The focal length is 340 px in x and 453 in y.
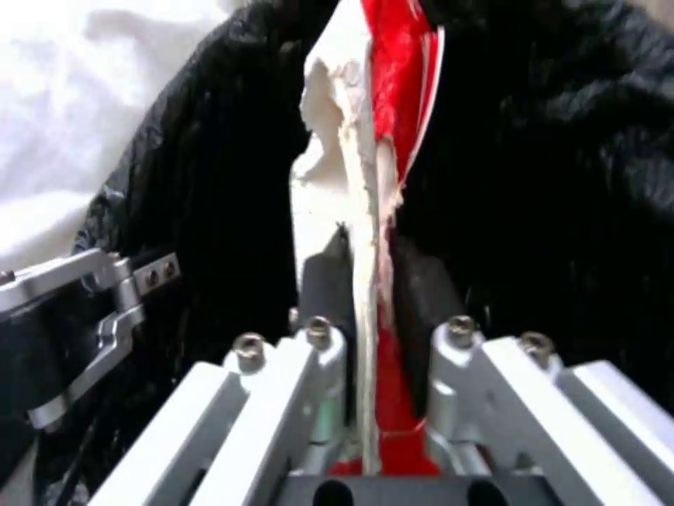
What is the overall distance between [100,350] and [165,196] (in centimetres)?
7.3

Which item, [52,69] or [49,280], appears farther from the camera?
[52,69]

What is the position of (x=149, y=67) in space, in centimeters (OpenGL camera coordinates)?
(-25.2, 18.8, -45.2)

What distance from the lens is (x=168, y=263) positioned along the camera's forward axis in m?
0.185

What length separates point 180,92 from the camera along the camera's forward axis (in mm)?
189

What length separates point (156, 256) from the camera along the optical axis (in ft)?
0.594

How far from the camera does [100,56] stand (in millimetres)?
416

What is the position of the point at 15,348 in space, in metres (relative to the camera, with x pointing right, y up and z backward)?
(-0.112, -0.024, -0.117)

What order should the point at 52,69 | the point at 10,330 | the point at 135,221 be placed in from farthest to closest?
1. the point at 52,69
2. the point at 135,221
3. the point at 10,330

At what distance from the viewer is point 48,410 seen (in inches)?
4.82

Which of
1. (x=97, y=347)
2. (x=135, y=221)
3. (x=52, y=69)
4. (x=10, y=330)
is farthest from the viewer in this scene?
(x=52, y=69)

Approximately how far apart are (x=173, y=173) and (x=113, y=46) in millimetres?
337

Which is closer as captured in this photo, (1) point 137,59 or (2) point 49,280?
(2) point 49,280

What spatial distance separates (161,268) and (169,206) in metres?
0.030

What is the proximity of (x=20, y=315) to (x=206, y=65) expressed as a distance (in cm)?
12.9

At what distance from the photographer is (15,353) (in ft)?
0.383

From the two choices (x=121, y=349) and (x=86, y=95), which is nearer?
(x=121, y=349)

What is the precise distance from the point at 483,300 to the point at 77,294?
25.0cm

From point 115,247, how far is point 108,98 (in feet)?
1.143

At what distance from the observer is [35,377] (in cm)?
12.0

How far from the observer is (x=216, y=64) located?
197 mm

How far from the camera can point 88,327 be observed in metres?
0.141

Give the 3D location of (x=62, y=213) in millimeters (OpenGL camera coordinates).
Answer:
(-343, 38, -420)
